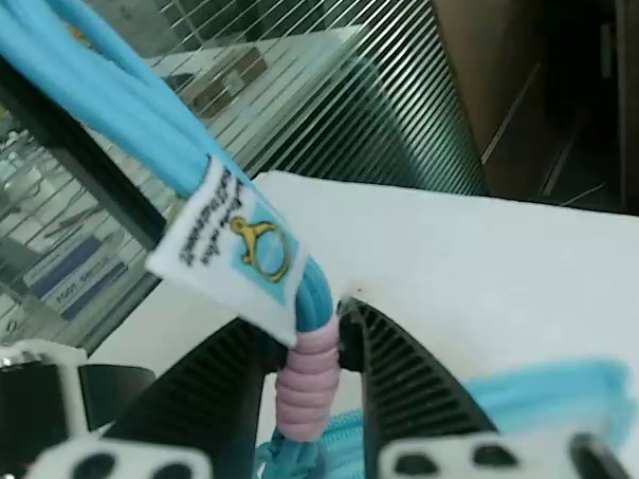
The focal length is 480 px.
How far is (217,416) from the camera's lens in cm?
9.2

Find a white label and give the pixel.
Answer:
(238, 247)

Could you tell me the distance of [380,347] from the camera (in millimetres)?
113

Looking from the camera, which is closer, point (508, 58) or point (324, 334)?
point (324, 334)

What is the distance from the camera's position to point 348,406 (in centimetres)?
42.3

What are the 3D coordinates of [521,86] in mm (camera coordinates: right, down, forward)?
(687, -523, 1614)

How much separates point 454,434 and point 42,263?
0.730 metres

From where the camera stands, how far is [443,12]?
1.220 metres

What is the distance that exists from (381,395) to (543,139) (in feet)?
6.364

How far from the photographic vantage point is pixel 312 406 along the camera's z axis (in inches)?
5.01

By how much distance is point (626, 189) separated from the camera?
4.597 feet

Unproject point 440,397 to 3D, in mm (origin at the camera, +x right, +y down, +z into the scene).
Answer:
(24, 31, 93)

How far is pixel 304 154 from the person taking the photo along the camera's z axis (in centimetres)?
100.3

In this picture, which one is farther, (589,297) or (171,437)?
(589,297)

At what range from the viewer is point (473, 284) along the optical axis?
461mm

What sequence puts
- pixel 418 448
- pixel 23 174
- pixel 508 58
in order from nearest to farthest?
1. pixel 418 448
2. pixel 23 174
3. pixel 508 58

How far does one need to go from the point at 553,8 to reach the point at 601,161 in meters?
0.574

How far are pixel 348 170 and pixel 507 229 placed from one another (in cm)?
64.6
